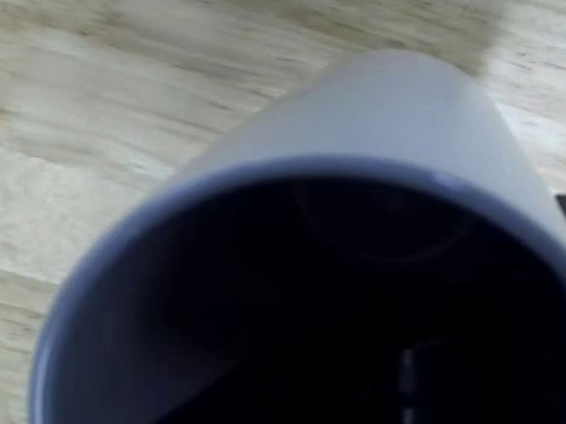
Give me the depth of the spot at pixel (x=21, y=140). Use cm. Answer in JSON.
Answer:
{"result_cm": 30.6}
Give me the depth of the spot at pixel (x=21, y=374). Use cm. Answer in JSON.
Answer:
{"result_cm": 34.8}
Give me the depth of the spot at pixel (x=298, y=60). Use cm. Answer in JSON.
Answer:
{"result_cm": 27.8}
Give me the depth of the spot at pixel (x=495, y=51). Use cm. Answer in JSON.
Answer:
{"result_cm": 26.6}
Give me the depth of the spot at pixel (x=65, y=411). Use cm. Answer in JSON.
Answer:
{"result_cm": 11.7}
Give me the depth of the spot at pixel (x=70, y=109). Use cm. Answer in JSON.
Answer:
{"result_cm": 29.8}
